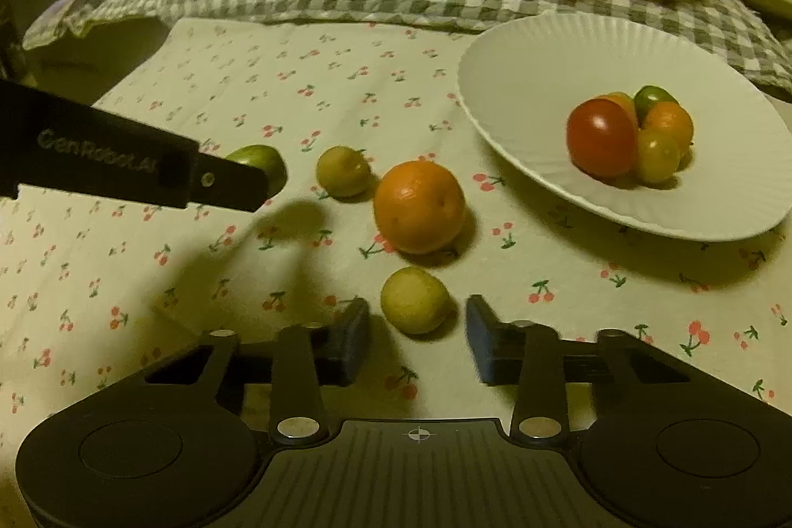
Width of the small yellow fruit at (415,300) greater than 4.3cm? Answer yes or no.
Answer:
no
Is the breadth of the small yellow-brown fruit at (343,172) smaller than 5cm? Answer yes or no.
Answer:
yes
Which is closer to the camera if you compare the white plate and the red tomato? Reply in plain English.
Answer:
The nearer one is the red tomato.
